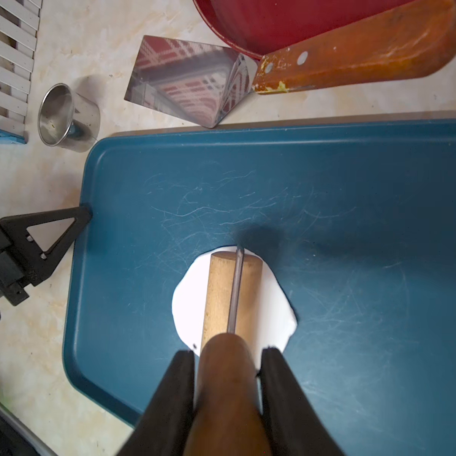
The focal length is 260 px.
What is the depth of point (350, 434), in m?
0.17
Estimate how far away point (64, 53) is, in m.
0.37
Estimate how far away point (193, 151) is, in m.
0.25
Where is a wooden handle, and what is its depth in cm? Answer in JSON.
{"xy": [367, 47], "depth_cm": 11.1}
